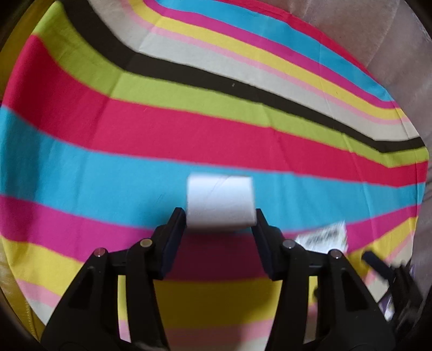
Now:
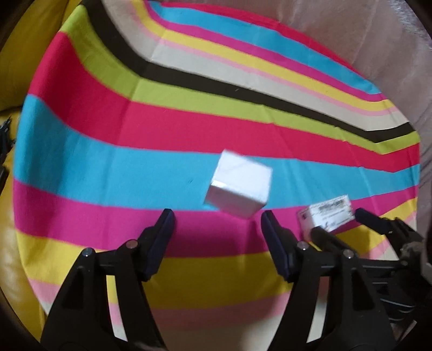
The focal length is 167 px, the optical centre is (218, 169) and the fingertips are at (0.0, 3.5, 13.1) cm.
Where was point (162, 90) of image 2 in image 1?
[146, 85]
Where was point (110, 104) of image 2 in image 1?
[86, 103]
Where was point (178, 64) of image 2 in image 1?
[170, 54]
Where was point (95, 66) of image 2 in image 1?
[72, 63]
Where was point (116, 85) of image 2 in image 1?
[95, 81]
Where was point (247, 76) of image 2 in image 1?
[248, 70]
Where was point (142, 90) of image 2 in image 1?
[123, 86]
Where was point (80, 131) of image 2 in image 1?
[53, 135]
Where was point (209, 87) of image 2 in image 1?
[201, 80]
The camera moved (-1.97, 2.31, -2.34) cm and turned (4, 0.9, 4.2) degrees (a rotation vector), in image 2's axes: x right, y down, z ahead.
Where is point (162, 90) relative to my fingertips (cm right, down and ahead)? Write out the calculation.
Match in image 1: (146, 85)
Lens distortion: too large to triangulate
Depth ≈ 19.2 cm
Right of the camera ≈ -7.4 cm
Down from the camera ≈ -10.4 cm
Offset = (right, down, depth) - fingertips = (-7.4, -10.4, 19.2) - (0.0, 3.5, 13.1) = (-7.4, -13.9, 6.1) cm
Between the fingers? no
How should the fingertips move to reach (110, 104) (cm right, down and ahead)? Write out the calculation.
Match in image 1: (86, 103)
Lens distortion: too large to triangulate
Depth ≈ 14.2 cm
Right of the camera ≈ -11.6 cm
Down from the camera ≈ -7.1 cm
Offset = (right, down, depth) - fingertips = (-11.6, -7.1, 14.2) - (0.0, 3.5, 13.1) = (-11.6, -10.6, 1.1) cm
Between the fingers? no
